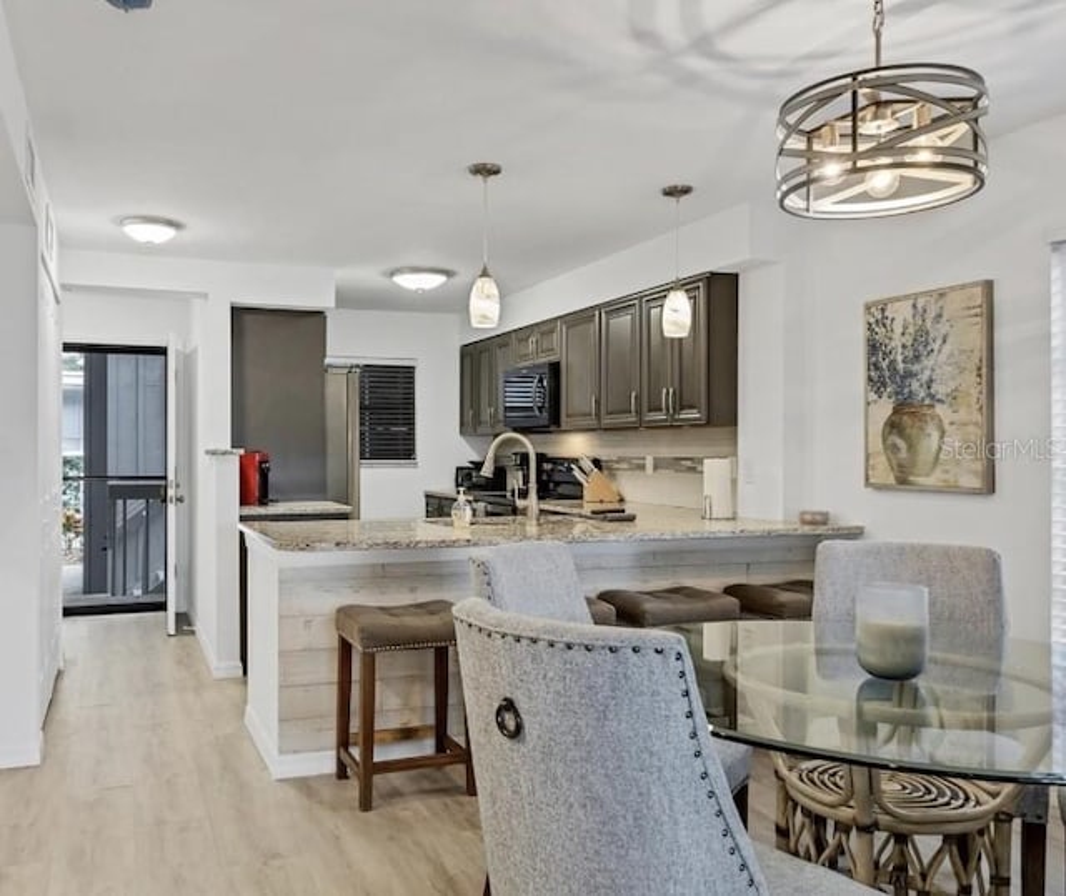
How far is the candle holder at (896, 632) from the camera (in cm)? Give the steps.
Edge pixels: (891, 583), (891, 680)
Real span ~ 20.0 cm
Span in pixels = 680 - 583 = 97 px
Focal length ~ 1010 px
Distance from the camera = focal length * real span / span in pixels = 1010 * 20.0 / 97 = 208.2 cm
